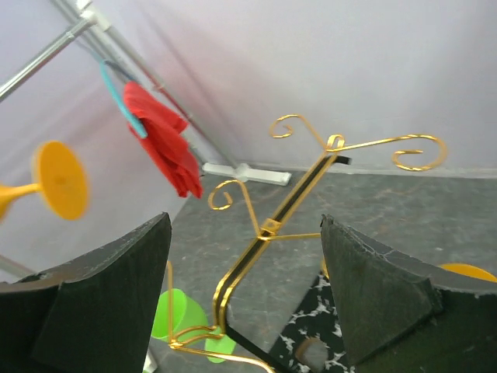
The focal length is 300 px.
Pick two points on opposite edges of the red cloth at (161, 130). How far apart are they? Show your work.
True size: about 28.9 cm
Edges: (127, 84), (201, 183)
Size in pixels = sqrt((201 - 127)^2 + (183 - 84)^2) = 124 px
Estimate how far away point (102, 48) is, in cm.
82.9
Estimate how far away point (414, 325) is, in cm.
6.6
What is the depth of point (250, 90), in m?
0.679
